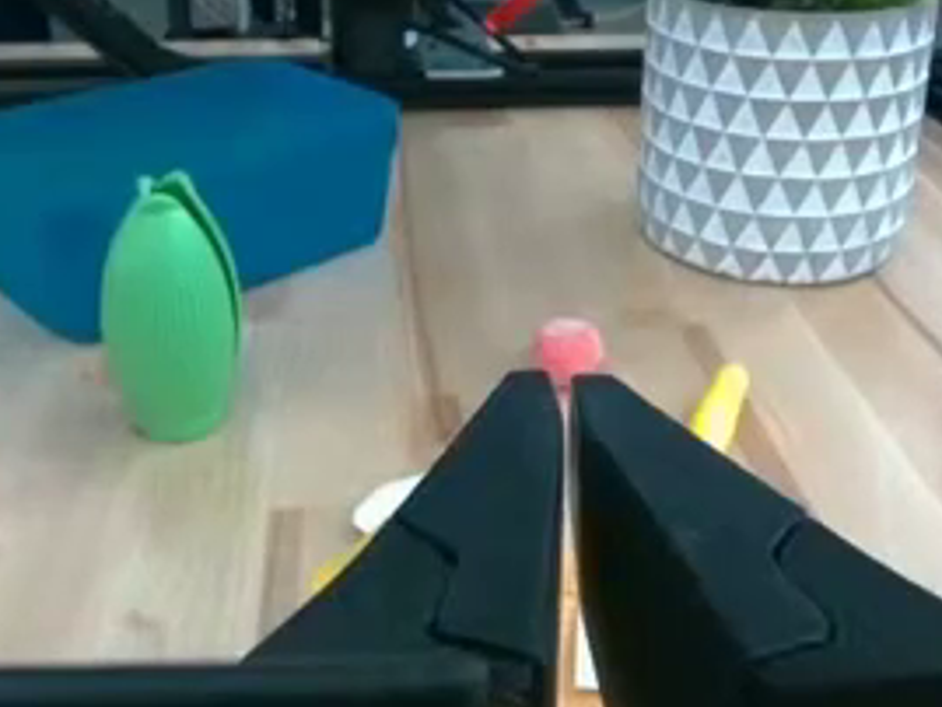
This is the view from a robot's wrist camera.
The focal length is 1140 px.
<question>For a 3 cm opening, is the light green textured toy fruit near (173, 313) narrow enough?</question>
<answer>nope</answer>
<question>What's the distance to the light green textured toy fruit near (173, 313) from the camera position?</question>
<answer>38.0 cm</answer>
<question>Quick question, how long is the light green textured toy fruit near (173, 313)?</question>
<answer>9.1 cm</answer>
